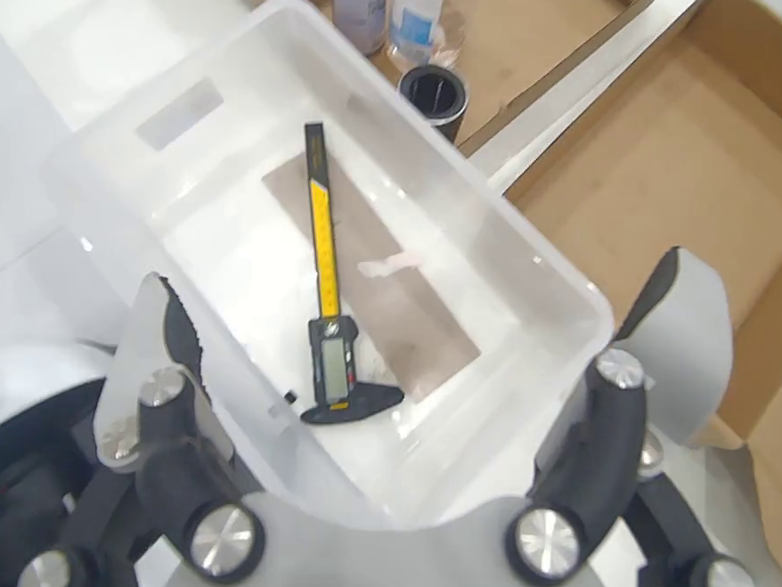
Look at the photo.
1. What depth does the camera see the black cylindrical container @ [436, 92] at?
About 310mm.
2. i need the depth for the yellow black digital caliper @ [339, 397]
About 292mm.
